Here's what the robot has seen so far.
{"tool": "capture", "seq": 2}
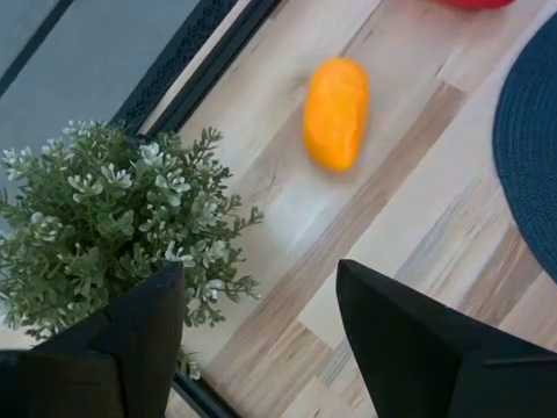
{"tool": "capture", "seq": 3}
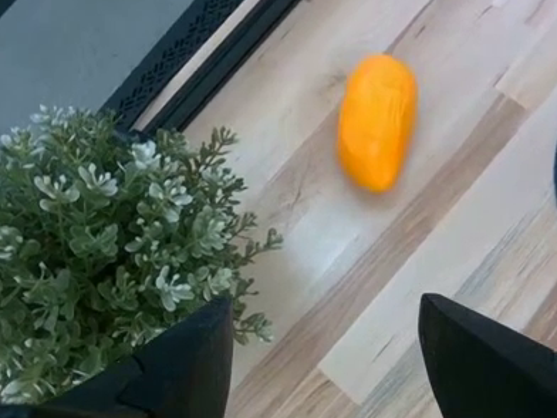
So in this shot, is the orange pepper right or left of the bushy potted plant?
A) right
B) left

A)

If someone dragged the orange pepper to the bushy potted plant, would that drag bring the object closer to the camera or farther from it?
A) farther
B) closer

B)

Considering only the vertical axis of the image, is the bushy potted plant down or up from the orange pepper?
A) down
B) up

A)

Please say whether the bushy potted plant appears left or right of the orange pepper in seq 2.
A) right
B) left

B)

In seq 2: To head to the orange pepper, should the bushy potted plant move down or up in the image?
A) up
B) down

A)

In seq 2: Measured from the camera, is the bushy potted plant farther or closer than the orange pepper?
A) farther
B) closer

B)

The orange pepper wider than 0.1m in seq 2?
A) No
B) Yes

A)

